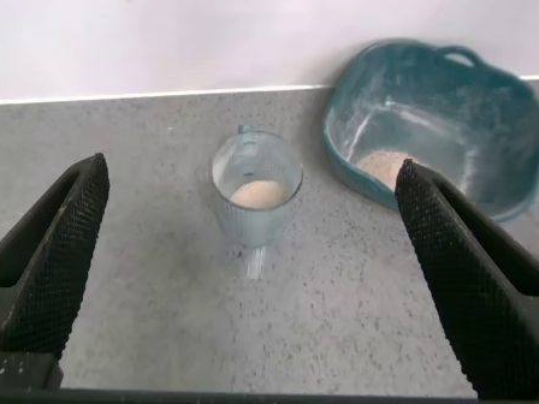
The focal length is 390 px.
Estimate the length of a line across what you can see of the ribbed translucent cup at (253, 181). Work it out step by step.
True size ≈ 12.1 cm
Edges: (233, 240), (270, 134)
Apparent size = sqrt((270 - 233)^2 + (240 - 134)^2) = 112 px
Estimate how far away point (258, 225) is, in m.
0.384
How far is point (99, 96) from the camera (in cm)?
54.9
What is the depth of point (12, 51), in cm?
48.2
